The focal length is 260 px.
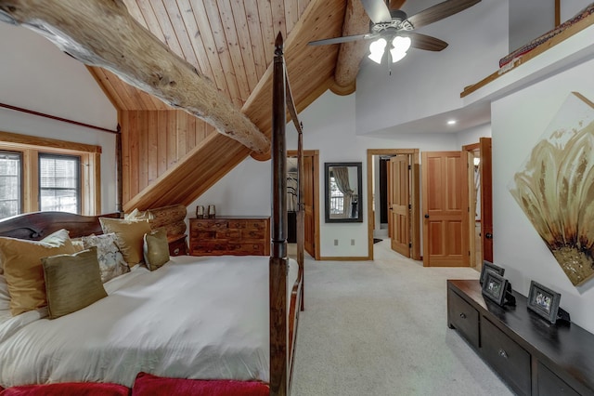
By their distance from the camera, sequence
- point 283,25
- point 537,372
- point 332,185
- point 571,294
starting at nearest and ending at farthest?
point 537,372 < point 571,294 < point 283,25 < point 332,185

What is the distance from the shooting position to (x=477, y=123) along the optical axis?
3789 mm

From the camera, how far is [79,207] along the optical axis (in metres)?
3.05

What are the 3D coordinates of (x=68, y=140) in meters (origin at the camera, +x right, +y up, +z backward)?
(-2.39, 0.60, -2.74)

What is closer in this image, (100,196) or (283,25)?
(283,25)

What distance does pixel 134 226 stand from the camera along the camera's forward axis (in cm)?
263

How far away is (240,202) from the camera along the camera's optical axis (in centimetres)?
498

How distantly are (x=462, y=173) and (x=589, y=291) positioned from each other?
122 inches

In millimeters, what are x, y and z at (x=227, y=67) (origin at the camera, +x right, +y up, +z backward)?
(-787, 1483, -2982)

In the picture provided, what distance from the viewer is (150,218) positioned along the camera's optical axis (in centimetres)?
361

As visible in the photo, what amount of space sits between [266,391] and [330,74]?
4.69 m

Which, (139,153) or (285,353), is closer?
(285,353)

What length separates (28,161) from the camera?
2.48 m

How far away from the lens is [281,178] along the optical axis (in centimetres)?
119

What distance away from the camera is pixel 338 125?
16.3ft

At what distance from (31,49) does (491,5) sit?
4.50 m

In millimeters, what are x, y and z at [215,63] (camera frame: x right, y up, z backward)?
(-912, 1506, -2943)

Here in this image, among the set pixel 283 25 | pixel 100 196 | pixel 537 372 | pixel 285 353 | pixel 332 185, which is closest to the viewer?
pixel 285 353

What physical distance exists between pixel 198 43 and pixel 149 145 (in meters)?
1.52

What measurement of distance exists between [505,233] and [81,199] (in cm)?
455

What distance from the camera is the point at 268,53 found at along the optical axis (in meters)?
2.91

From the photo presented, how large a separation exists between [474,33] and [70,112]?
4460 millimetres

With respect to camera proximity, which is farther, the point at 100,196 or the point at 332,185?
the point at 332,185
